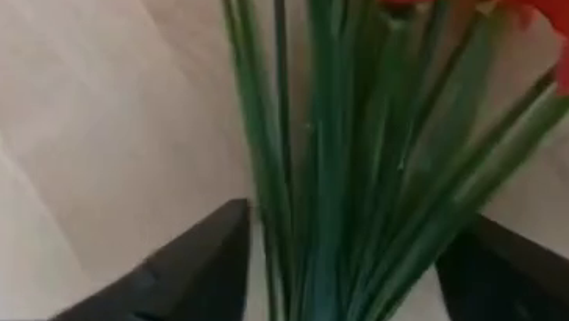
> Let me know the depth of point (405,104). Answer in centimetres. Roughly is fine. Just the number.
8
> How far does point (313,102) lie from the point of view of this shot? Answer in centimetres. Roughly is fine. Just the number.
9
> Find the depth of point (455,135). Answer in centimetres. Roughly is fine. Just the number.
9
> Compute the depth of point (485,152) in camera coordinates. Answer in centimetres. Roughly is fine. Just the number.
9
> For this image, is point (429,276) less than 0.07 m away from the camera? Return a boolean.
false
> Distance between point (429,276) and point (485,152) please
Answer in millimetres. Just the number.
27
